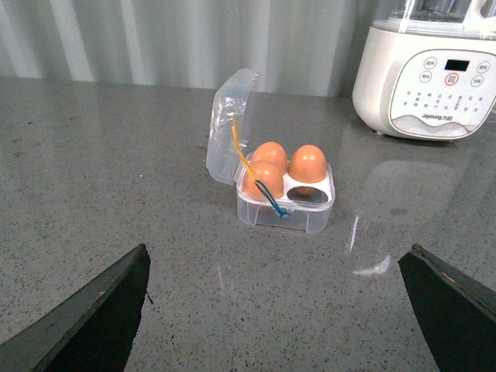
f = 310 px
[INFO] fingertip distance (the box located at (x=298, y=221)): 8.1 in
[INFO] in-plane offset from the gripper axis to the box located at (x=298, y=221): right: 1.6 in / down: 4.3 in
